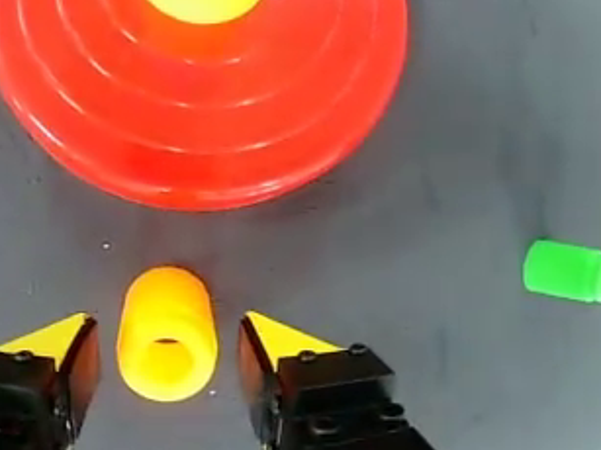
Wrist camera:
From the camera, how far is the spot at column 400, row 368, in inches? 7.4 inches from the camera.
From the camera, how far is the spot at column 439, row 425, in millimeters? That's 204 millimeters.
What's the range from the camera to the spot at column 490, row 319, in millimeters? 204 millimeters.
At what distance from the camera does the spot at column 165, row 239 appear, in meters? It's 0.149 meters away.
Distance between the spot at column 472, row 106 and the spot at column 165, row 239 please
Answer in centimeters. That's roughly 15.6 centimeters.
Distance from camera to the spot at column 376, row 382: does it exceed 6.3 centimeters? yes
